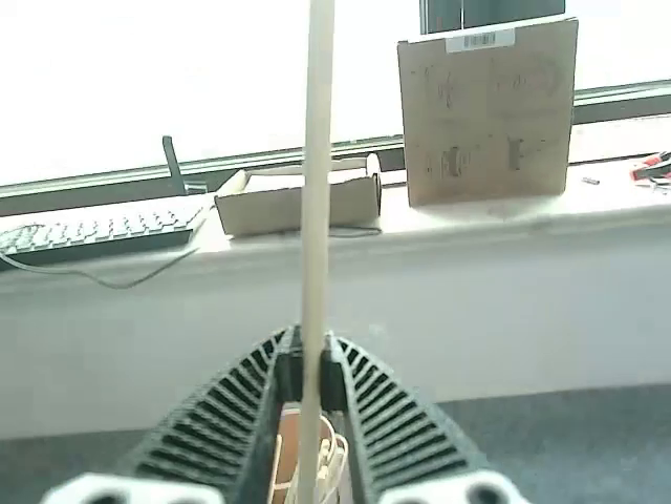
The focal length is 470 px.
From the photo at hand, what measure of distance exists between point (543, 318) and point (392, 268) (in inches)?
7.56

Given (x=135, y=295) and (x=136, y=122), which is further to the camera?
(x=136, y=122)

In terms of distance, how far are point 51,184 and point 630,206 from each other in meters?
0.990

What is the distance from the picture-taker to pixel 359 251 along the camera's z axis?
515mm

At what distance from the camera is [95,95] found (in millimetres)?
895

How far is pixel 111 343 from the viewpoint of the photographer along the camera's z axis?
57.1 centimetres

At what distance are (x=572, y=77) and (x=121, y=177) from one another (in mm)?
800

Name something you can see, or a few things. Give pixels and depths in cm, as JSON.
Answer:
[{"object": "keyboard", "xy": [94, 236], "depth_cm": 58.8}]

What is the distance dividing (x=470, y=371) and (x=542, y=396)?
0.102m

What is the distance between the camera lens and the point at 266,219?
53.0 centimetres

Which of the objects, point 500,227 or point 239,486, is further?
point 500,227

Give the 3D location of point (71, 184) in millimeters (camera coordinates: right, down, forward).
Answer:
(-543, -133, 930)

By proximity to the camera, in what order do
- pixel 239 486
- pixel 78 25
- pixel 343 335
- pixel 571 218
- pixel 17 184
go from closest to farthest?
1. pixel 239 486
2. pixel 571 218
3. pixel 343 335
4. pixel 78 25
5. pixel 17 184

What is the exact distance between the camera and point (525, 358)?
0.580 m

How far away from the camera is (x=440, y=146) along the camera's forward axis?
54.3 cm

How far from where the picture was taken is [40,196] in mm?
935

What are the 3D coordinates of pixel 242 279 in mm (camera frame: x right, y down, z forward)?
(-120, 31, 532)

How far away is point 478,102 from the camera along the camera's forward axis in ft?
1.705
